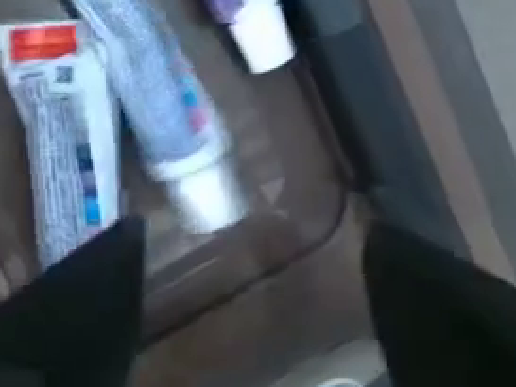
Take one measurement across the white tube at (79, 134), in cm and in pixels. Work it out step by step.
Real size: about 2.6 cm
Endpoints: (30, 145), (117, 127)
Apparent size = sqrt((117 - 30)^2 + (145 - 127)^2) = 89 px
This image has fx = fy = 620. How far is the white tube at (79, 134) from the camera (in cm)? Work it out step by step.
Depth = focal length * real size / apparent size = 620 * 2.6 / 89 = 18.1 cm
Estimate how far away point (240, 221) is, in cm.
21.7
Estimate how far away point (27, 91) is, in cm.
17.8
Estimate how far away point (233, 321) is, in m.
0.22
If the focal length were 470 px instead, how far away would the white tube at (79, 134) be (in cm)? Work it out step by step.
Depth = focal length * real size / apparent size = 470 * 2.6 / 89 = 13.7 cm
